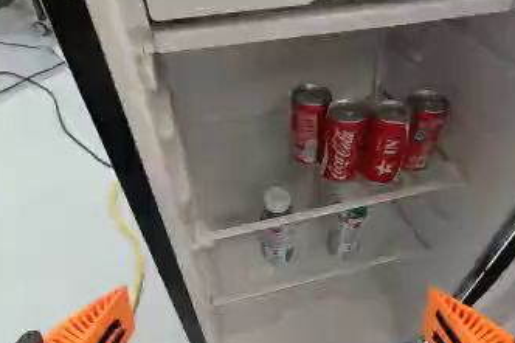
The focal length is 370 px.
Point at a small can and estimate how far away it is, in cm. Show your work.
Position in the image: (311, 100)
Opposite edges: (307, 164), (312, 85)
Apparent span = √((312 − 307)² + (164 − 85)²) = 79 px
True span ≈ 10.9 cm
Distance = focal length × true span / apparent span = 370 × 10.9 / 79 = 51.1 cm
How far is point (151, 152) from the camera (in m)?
0.261
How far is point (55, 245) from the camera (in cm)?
92.2
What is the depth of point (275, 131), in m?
0.693
